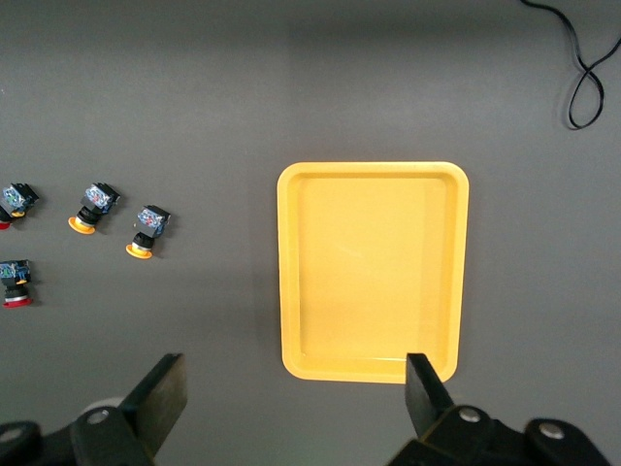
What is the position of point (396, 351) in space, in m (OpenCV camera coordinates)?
(0.132, 0.187, 0.596)

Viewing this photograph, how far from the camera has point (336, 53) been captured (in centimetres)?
52.4

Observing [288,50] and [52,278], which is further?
[52,278]

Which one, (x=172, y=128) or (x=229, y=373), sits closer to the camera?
(x=172, y=128)

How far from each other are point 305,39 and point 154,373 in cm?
51.1

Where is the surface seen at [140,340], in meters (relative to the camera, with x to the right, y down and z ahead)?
(-0.297, 0.182, 0.642)

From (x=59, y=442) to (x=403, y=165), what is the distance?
1.582ft

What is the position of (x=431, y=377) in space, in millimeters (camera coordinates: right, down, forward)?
(40, 49, 127)

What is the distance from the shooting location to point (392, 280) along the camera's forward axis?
574 millimetres

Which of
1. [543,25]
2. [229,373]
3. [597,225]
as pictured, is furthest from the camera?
[229,373]

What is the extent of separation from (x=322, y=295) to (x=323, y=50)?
35.9 centimetres

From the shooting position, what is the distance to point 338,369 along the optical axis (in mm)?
598

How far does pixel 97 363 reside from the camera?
66.0cm

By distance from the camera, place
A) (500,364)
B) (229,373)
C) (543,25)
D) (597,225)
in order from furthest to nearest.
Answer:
(229,373) > (500,364) > (597,225) > (543,25)

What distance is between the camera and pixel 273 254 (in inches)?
23.11

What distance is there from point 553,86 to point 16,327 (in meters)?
0.943

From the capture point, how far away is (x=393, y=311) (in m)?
0.584

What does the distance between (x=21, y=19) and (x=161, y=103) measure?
24.2cm

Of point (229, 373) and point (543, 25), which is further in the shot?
point (229, 373)

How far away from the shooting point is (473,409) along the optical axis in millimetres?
105

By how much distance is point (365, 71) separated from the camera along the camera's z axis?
1.718 ft

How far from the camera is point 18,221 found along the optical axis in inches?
24.52

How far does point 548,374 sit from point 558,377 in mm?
15
